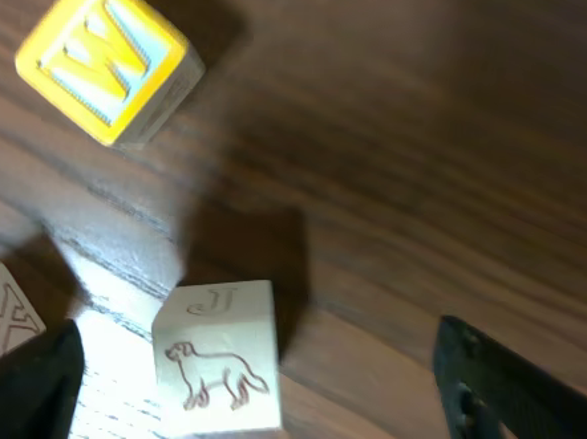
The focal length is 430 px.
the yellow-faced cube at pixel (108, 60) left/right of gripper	left
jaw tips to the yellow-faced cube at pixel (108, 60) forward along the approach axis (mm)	30
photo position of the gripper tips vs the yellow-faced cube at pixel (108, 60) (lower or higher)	lower
